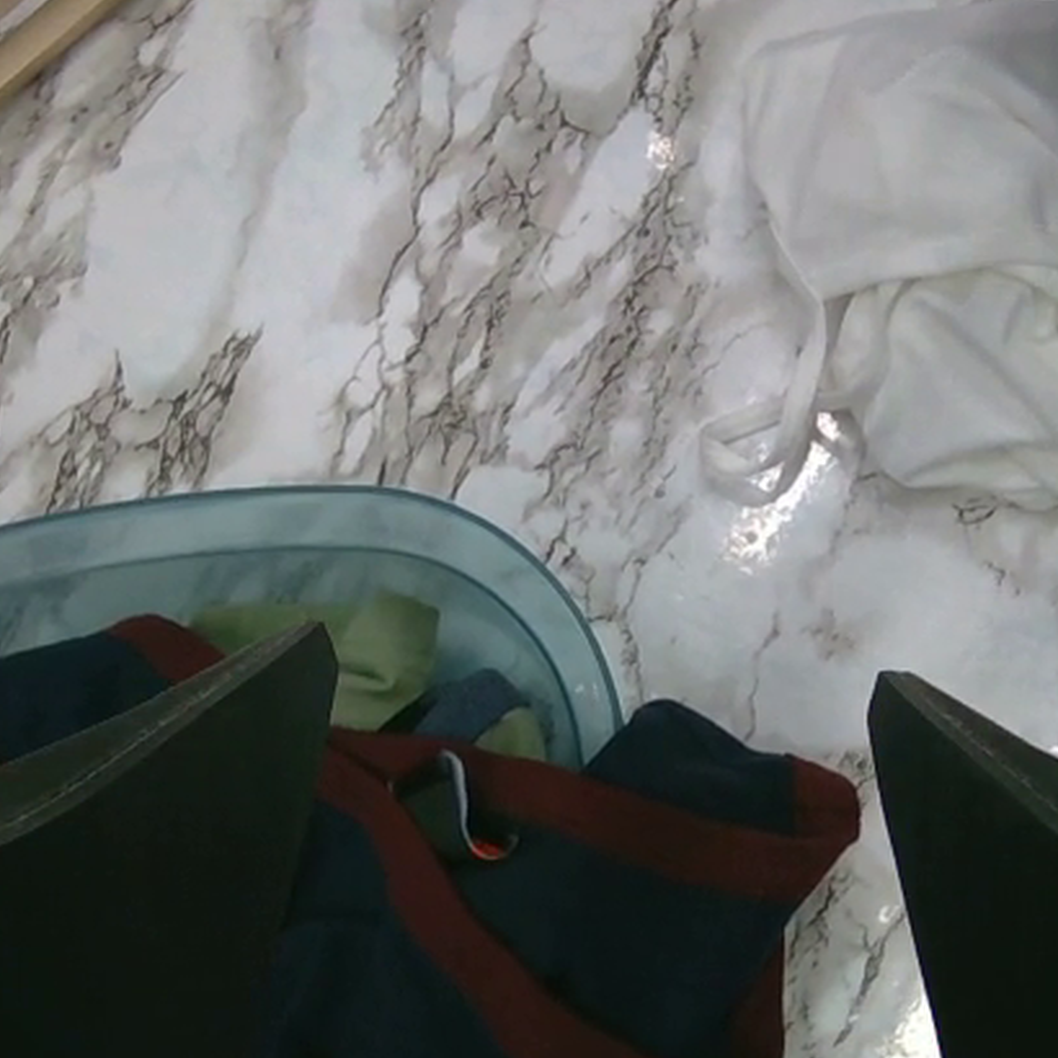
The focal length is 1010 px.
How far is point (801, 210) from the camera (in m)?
0.32
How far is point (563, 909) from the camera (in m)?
0.23
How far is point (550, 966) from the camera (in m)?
0.23
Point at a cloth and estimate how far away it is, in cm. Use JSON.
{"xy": [958, 169], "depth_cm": 27.8}
